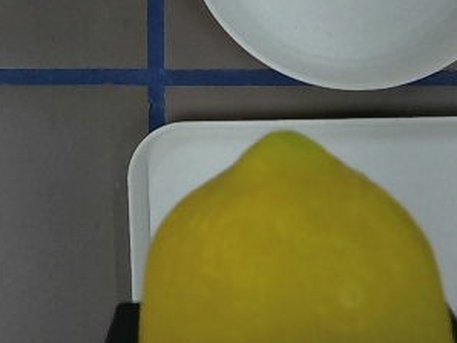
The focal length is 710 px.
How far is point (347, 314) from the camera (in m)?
0.115
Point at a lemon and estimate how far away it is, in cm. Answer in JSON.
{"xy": [296, 326], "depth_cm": 11.4}
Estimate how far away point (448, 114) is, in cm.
42.4
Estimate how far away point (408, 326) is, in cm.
12.0
